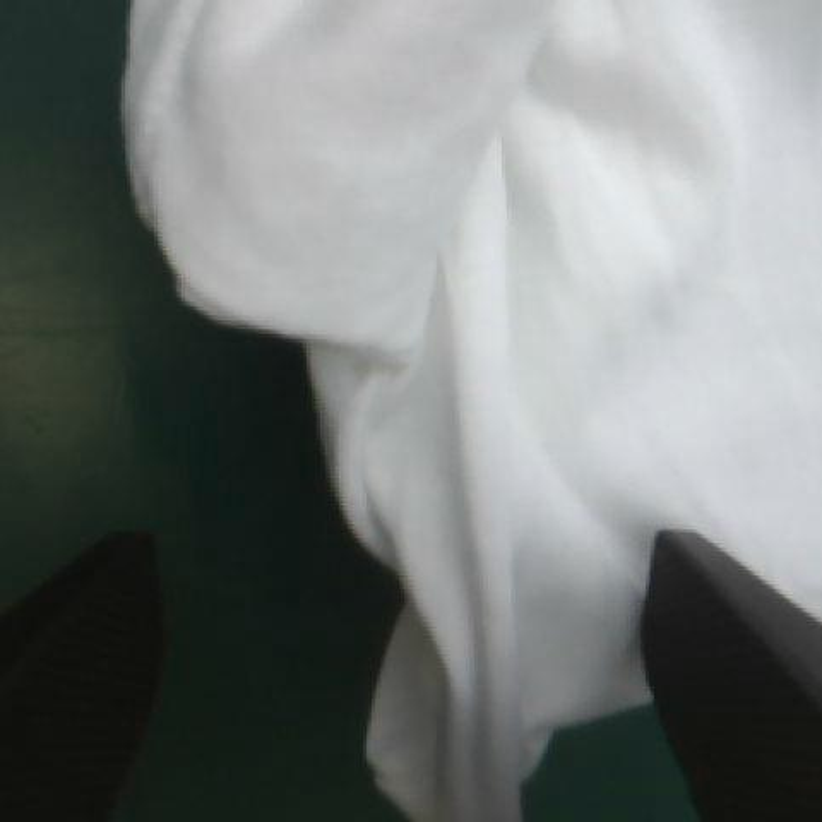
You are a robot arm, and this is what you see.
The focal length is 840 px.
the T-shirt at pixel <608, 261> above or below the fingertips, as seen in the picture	above
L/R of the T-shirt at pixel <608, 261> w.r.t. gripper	right
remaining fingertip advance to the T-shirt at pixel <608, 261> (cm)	0.7
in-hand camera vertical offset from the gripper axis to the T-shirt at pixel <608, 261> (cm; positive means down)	-4.6
